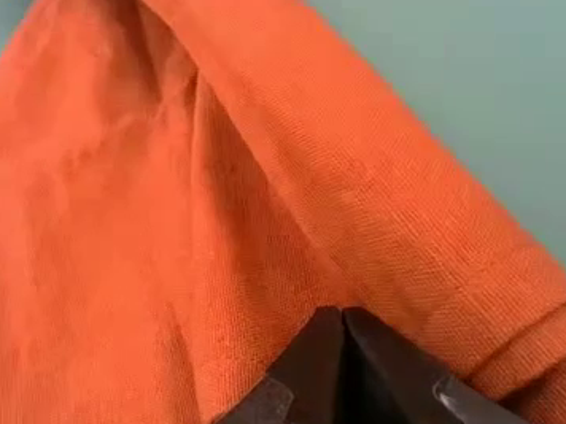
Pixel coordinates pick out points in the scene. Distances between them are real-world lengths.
1. What's the length of the vector from point (547, 51) to point (155, 192)?
The distance is about 0.099m.
2. what is distance of point (239, 364) to the camera
It's 0.105m away.
3. how far point (560, 275) from point (388, 391)
Straight line: 0.042m.
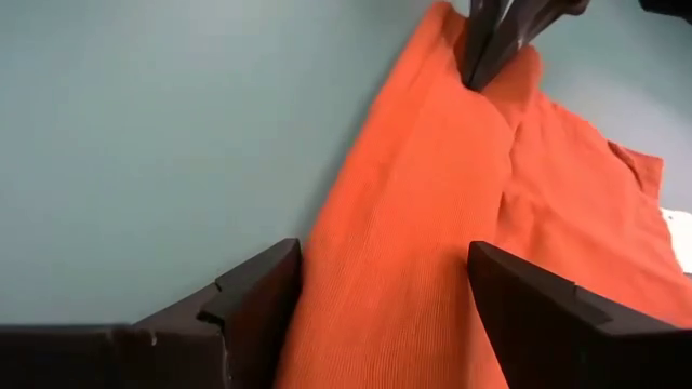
4. What's the length of the vector from point (273, 279) to point (260, 331)?
The distance is about 0.012m.
5. what is distance of point (577, 325) to the camera
It's 0.061m away.
6. how far point (569, 305) from point (176, 348)
Straight line: 0.067m.
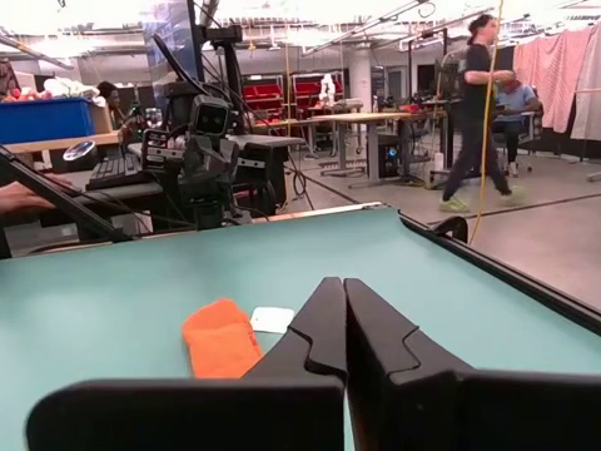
7. What's the length of the vector from point (215, 123) to point (344, 295)?
The distance is about 0.552m.
8. what is distance of point (392, 95) to the camera
It's 5.258m away.
9. how far point (392, 95) from point (362, 311)
Straight line: 5.567m.
